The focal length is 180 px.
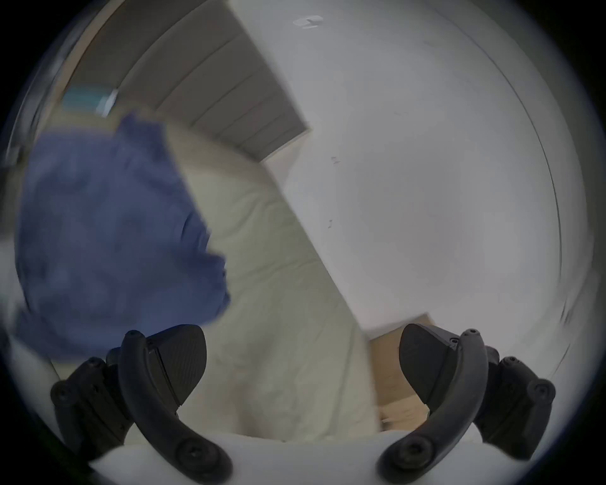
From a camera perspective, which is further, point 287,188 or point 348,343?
point 287,188

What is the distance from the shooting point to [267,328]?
398 millimetres

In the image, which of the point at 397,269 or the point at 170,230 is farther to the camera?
the point at 397,269

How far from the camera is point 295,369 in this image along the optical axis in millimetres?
387

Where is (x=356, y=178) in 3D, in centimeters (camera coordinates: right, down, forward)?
(31.8, -38.8, 100.9)

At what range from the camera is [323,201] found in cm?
108.0

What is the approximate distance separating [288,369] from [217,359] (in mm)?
200

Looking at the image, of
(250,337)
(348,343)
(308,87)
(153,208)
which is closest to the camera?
(153,208)

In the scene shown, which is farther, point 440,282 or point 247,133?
point 440,282

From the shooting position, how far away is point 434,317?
103.1cm

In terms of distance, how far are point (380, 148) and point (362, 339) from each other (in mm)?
1234

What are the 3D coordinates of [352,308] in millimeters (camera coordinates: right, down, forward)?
(336, 450, 1158)

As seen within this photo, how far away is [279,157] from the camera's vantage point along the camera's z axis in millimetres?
1085

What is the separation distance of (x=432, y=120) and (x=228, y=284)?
1433 millimetres

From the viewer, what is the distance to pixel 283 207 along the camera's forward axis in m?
1.006

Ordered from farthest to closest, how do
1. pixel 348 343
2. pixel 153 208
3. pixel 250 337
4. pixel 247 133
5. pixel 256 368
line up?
pixel 348 343 > pixel 247 133 > pixel 250 337 > pixel 256 368 > pixel 153 208

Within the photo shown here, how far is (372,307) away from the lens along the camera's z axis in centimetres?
112.7

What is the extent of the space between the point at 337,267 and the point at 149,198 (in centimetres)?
104.3

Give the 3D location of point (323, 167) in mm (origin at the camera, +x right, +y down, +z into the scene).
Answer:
(123, -466, 1040)

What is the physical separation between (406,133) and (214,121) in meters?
1.072

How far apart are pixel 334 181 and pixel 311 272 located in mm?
567

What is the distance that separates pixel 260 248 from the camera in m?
0.562

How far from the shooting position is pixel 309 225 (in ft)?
3.693
